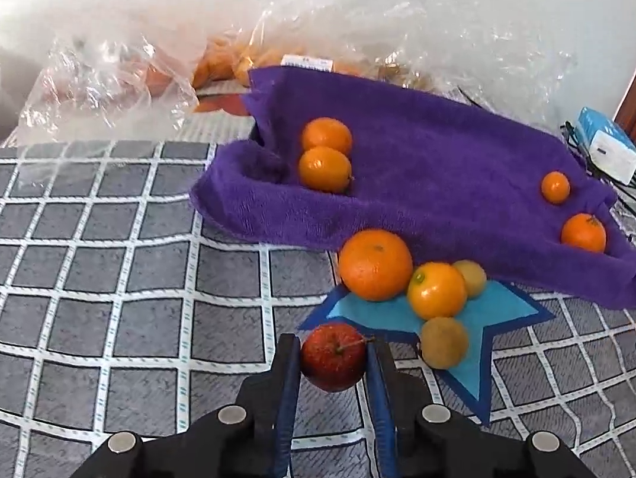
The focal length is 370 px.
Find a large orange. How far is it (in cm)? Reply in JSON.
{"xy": [375, 264], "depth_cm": 19.0}
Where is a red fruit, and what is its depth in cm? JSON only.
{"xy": [336, 350], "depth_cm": 10.7}
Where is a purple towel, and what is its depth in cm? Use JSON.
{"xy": [450, 176], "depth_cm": 30.1}
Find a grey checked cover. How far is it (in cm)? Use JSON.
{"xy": [59, 315], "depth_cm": 15.6}
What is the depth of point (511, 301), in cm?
22.3
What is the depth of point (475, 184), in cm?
30.1
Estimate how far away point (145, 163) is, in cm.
24.0
